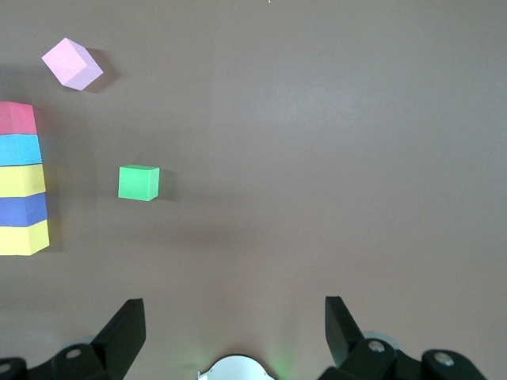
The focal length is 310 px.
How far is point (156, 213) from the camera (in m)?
0.663
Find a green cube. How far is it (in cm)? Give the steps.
Pixel: (138, 184)
Endpoints: (119, 181), (158, 184)
Apparent size = √((158 - 119)² + (184 - 181)²) = 39 px
Physical size ≈ 7.6 cm
Depth = focal length × physical size / apparent size = 310 × 7.6 / 39 = 60.4 cm
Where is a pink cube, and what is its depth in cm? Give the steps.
Pixel: (69, 61)
Endpoints: (57, 77), (88, 52)
Apparent size = √((88 - 57)² + (77 - 52)²) = 40 px
Physical size ≈ 7.5 cm
Depth = focal length × physical size / apparent size = 310 × 7.5 / 40 = 58.1 cm
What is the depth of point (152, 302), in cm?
69.9
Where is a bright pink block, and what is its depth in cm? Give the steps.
Pixel: (17, 115)
Endpoints: (18, 103), (18, 133)
Apparent size = 133 - 103 = 30 px
Physical size ≈ 6.0 cm
Depth = focal length × physical size / apparent size = 310 × 6.0 / 30 = 62.0 cm
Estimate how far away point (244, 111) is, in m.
0.626
